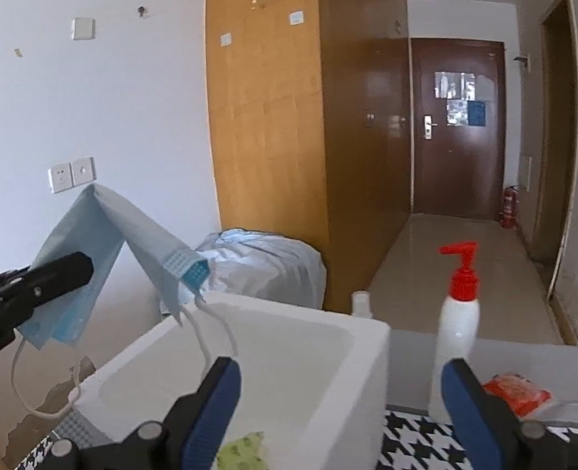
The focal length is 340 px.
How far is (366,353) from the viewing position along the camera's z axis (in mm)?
203

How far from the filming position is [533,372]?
0.33m

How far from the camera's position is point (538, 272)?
2.04 meters

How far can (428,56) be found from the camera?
3.05m

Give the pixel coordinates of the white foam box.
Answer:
[367,394]

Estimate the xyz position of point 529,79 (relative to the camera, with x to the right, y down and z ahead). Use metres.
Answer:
(2.119, -1.536, 2.291)

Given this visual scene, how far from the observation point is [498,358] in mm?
370

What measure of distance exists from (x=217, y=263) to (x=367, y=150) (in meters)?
1.07

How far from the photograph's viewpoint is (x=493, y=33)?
2.62m

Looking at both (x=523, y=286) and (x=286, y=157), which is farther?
(x=523, y=286)

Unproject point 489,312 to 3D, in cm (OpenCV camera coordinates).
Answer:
(116.7, 43.7, 168.0)

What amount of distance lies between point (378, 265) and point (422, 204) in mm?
1609

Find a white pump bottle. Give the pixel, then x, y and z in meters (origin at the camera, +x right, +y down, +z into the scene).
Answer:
(458, 323), at (0.151, 0.078, 0.266)

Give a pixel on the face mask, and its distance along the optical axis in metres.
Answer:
(136, 231), 0.150 metres

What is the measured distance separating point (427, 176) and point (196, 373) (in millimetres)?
3659

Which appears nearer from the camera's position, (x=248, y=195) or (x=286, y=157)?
(x=286, y=157)

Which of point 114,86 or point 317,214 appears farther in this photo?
point 317,214

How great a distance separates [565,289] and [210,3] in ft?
7.98

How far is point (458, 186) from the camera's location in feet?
10.96

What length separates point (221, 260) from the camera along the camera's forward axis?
56.81 inches

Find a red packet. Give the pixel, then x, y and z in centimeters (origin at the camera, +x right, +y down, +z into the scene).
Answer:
(517, 391), at (25.4, 17.3, 28.4)
